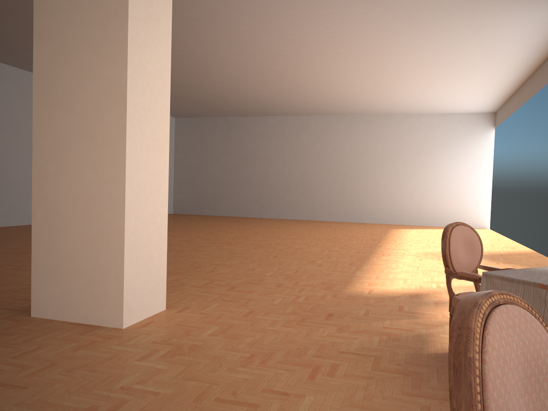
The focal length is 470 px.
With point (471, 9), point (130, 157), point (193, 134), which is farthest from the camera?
point (193, 134)

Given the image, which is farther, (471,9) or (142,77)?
(471,9)

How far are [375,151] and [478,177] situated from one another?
364 cm

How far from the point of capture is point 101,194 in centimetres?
373

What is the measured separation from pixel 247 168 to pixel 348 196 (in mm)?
4176

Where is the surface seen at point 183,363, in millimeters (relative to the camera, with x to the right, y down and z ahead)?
(-576, 970, 3031)

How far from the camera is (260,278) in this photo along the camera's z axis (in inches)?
237

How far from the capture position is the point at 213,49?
32.4 feet

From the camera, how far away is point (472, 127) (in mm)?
16441

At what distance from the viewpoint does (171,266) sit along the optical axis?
22.0 ft

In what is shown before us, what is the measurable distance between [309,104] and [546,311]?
45.5ft

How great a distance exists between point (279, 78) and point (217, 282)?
7.93 metres

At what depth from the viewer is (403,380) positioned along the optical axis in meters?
2.86

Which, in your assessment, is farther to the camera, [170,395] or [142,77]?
[142,77]

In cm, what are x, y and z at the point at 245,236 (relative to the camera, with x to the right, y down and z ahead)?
(-67, 60, 1132)

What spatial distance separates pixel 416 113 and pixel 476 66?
6.43 metres

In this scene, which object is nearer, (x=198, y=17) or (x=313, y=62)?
(x=198, y=17)

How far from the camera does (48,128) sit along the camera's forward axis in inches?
152

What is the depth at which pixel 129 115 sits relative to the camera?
3.68 m

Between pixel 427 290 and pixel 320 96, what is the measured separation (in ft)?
32.3

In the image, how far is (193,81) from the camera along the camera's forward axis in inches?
506

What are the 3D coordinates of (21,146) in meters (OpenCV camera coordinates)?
(-6.51, -1.66, 12.21)

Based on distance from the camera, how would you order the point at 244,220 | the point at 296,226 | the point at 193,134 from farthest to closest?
the point at 193,134, the point at 244,220, the point at 296,226
